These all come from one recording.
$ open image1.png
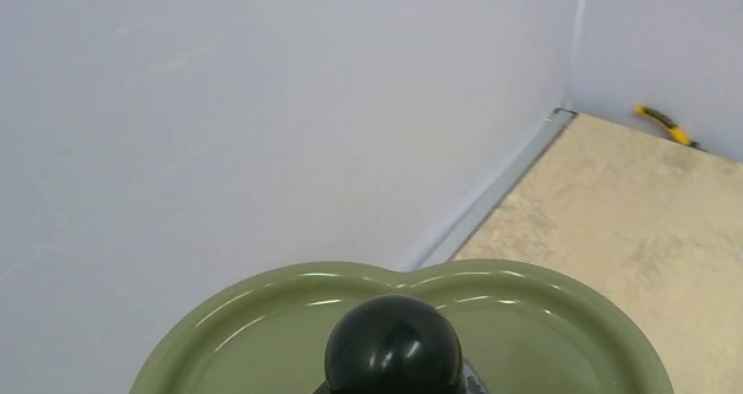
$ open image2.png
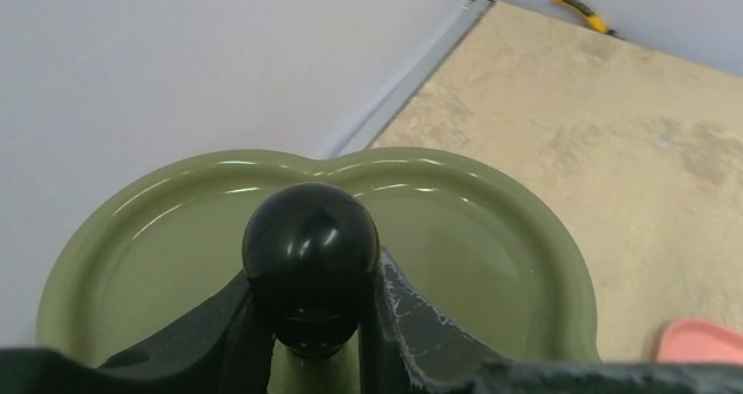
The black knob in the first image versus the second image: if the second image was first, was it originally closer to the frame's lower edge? no
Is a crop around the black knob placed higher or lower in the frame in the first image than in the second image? lower
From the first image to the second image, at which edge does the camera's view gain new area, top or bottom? bottom
